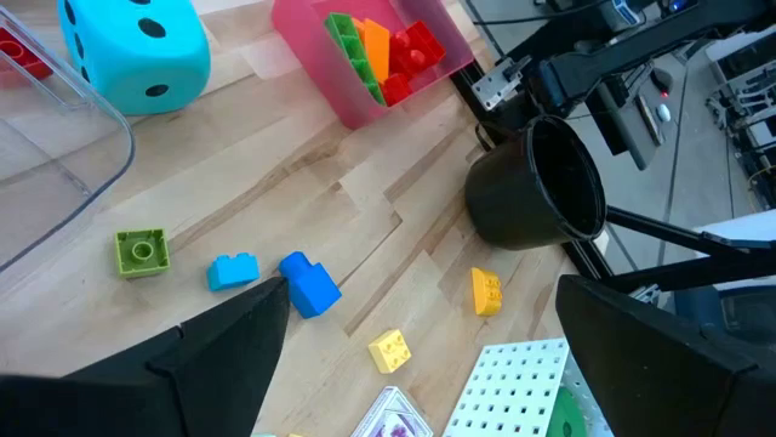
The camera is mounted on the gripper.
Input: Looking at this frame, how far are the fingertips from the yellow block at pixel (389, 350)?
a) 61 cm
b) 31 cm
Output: b)
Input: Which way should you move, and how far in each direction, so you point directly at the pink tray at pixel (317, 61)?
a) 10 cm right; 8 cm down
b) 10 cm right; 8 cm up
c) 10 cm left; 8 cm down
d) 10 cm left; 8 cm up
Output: d)
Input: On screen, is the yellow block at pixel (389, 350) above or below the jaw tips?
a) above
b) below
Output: b)
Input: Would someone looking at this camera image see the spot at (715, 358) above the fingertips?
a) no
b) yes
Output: a)
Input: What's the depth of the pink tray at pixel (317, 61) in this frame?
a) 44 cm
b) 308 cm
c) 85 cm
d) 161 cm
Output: a)
